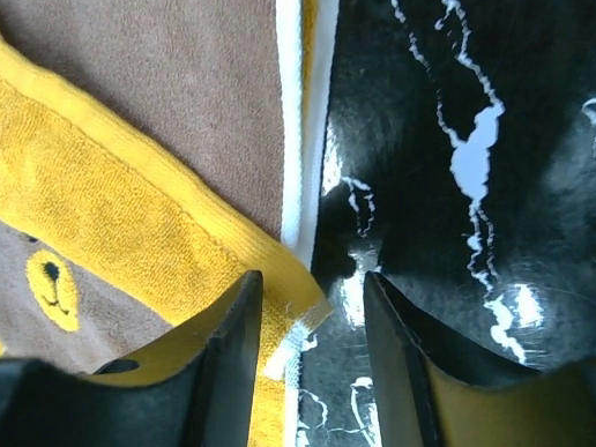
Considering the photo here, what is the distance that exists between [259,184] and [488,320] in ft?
0.296

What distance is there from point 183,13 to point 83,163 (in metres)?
0.067

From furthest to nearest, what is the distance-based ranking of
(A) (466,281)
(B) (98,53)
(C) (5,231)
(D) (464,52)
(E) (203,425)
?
(C) (5,231), (B) (98,53), (A) (466,281), (D) (464,52), (E) (203,425)

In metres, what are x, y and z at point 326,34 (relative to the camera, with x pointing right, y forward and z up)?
(0.008, 0.133, 0.056)

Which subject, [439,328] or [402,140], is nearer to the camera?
[439,328]

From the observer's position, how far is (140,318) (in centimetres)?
21.1

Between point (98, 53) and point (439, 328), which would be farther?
point (98, 53)

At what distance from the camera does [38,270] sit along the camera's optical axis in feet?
0.747

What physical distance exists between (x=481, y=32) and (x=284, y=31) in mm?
54

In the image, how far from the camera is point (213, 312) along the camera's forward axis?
0.351 feet

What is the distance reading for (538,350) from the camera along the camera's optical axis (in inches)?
5.68

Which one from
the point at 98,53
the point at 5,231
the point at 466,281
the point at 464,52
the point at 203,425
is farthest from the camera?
the point at 5,231

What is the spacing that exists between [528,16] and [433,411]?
101 millimetres

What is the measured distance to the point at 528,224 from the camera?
0.131 metres

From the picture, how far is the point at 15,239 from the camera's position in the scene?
0.227m

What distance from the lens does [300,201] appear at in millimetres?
154

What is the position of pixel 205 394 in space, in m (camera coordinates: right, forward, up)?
(-0.016, 0.077, -0.029)

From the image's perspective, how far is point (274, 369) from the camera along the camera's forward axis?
0.544 feet

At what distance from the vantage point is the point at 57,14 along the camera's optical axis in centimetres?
16.8

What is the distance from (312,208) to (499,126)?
0.064m

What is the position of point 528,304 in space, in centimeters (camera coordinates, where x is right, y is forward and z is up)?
(7.3, 14.0, -2.6)

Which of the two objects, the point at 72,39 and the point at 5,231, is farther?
the point at 5,231

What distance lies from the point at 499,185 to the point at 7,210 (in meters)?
0.193
